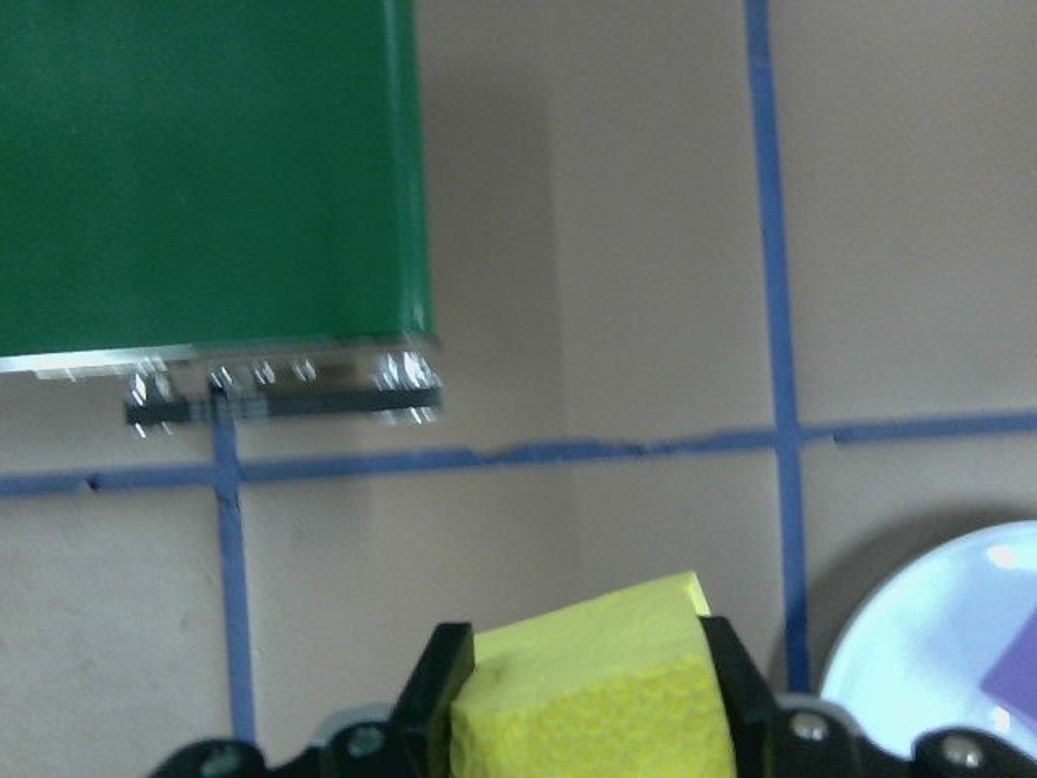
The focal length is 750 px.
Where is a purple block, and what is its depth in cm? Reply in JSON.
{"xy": [1010, 681], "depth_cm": 31.5}
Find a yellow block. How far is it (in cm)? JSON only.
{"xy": [600, 688], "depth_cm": 13.3}
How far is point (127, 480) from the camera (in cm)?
32.2
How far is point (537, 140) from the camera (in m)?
0.32
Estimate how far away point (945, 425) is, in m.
0.32
